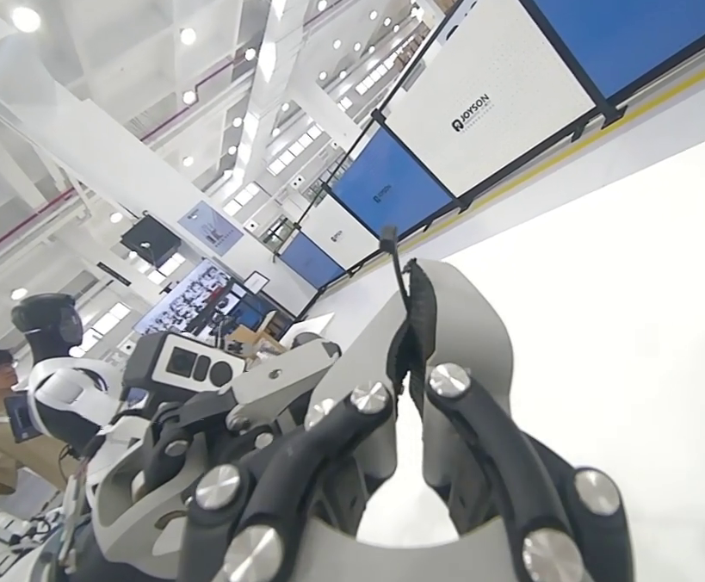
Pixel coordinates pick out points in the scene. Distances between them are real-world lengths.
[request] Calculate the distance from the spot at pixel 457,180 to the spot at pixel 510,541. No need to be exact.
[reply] 3.0 meters
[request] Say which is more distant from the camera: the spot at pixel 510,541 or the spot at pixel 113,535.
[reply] the spot at pixel 113,535
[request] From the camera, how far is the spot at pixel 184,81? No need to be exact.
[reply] 5.4 meters
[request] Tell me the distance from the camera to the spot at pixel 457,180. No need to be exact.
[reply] 2.8 meters
